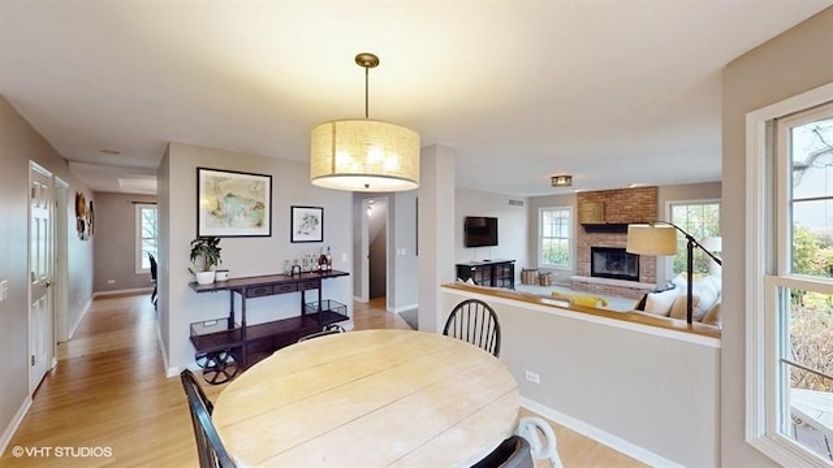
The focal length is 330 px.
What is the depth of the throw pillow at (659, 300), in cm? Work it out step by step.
Endpoints: (643, 311), (679, 289)
Actual span ≈ 42.2 cm
Span in pixels = √((679 - 643)² + (311 - 289)²) = 42 px
Depth = focal length × actual span / span in pixels = 330 × 42.2 / 42 = 331.6 cm
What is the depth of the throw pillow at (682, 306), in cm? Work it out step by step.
Endpoints: (668, 313), (703, 313)
Actual span ≈ 34.0 cm
Span in pixels = 703 - 668 = 35 px
Depth = focal length × actual span / span in pixels = 330 × 34.0 / 35 = 320.6 cm
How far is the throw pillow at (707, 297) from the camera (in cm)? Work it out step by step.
Endpoints: (701, 275), (700, 319)
Actual span ≈ 44.3 cm
Span in pixels = √((701 - 700)² + (319 - 275)²) = 44 px
Depth = focal length × actual span / span in pixels = 330 × 44.3 / 44 = 332.2 cm
